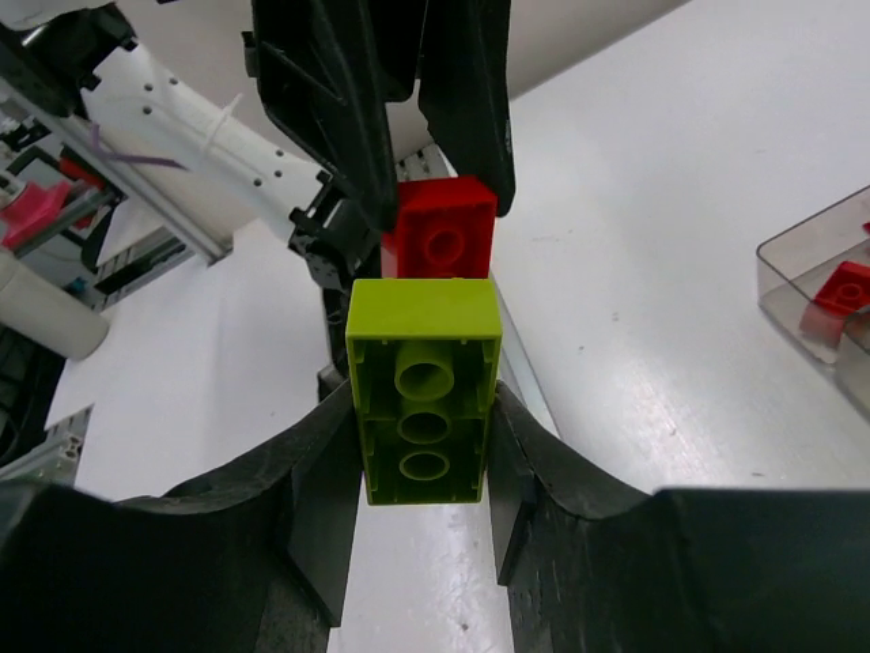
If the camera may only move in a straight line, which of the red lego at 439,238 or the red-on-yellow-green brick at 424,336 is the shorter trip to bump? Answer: the red-on-yellow-green brick
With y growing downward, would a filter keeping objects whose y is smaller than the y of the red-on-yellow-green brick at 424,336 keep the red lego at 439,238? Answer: yes
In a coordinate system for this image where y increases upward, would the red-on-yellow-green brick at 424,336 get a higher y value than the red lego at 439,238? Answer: no
